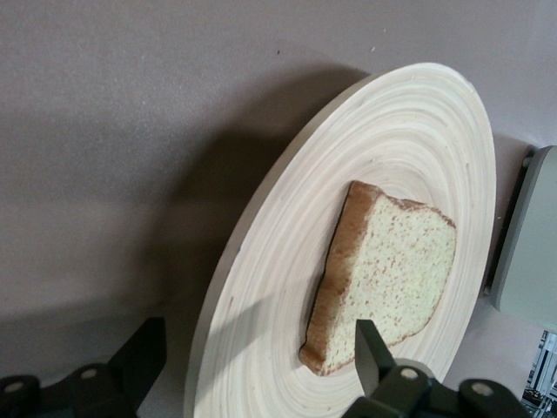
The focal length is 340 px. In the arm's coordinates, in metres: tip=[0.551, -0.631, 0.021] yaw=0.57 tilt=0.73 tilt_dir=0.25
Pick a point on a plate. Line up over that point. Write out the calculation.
Plate: at (406, 131)
Where the gripper would land: (260, 340)
Offset right in the image: about 0.113 m
Offset up in the image: about 0.093 m
Image right, in the arm's axes = (cos(yaw), sin(yaw)) = (cos(0.57), sin(0.57)) = (0.842, 0.540)
Image up, in the arm's axes = (-sin(yaw), cos(yaw)) = (-0.540, 0.842)
Move = offset right * image right + offset up * image up = 0.113 * (0.842, 0.540) + 0.093 * (-0.540, 0.842) = (0.045, 0.139) m
Target = tip + move = (0.551, -0.631) + (0.045, 0.139) = (0.596, -0.492) m
Length of the move = sqrt(0.045^2 + 0.139^2) = 0.146 m
Lined up to begin with (within 0.02 m)? 0.146 >= 0.02, so no
